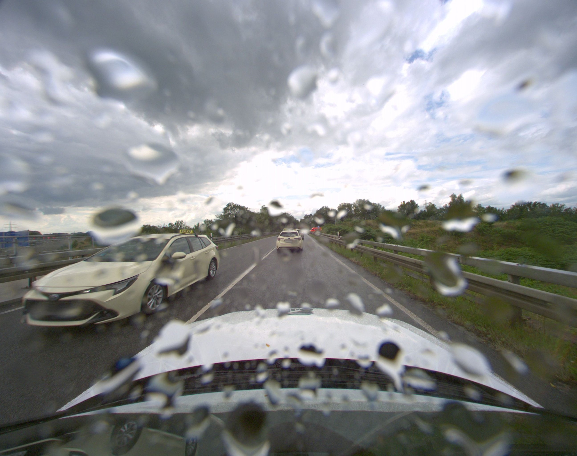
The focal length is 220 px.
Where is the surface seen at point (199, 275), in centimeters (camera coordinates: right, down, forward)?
(-252, 131, 582)

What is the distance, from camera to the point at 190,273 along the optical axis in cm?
532

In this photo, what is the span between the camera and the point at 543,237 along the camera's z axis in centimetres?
5579

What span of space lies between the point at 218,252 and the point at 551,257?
69.9 meters

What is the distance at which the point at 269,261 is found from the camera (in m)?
10.4

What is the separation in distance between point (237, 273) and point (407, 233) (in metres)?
65.2

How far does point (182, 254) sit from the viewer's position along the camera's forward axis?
5221 mm

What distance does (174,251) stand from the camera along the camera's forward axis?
4.92 metres

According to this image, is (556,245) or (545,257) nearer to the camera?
(545,257)

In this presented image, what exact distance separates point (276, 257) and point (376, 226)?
62.1 meters

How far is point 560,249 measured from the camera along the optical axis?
162 ft

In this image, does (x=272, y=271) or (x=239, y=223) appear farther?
(x=239, y=223)

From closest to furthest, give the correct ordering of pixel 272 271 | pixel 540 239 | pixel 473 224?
pixel 272 271 → pixel 540 239 → pixel 473 224

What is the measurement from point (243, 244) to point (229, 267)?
13.8 m

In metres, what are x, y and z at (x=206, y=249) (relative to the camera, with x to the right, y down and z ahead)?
(-2.55, 0.66, 6.44)

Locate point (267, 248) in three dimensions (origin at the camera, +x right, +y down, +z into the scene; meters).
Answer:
(-2.00, 1.70, 17.25)

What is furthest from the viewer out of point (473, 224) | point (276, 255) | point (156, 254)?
point (473, 224)

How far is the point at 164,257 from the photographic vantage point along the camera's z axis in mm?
4879

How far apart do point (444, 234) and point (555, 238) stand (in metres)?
25.3

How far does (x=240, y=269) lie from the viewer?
8166mm

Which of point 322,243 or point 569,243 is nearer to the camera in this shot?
point 322,243

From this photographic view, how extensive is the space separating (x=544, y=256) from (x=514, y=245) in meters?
10.9

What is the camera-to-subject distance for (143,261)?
4.57 meters
